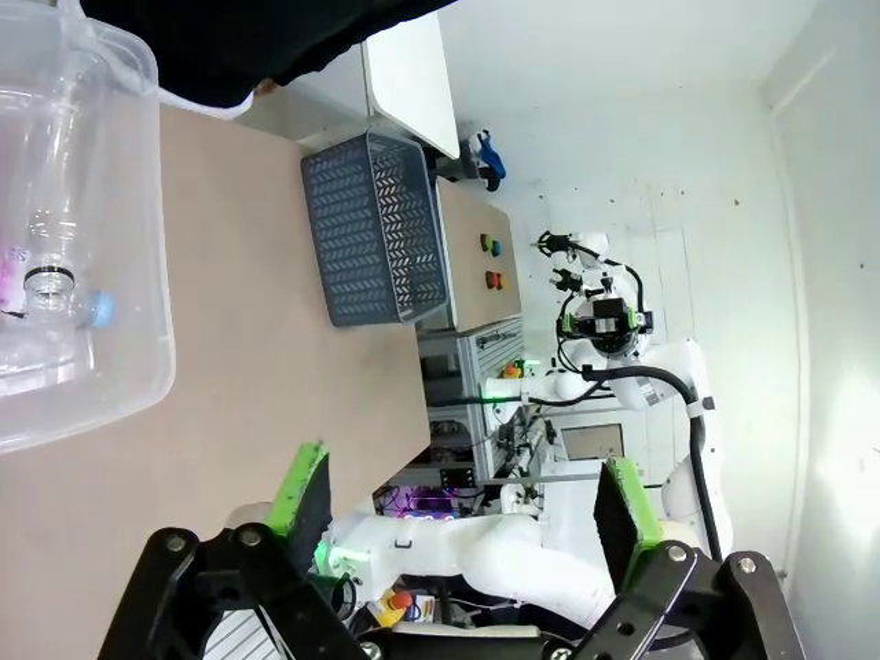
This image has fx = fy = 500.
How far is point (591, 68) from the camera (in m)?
2.631
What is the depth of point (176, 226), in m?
0.509
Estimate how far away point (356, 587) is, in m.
0.843
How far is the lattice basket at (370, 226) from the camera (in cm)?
74.7
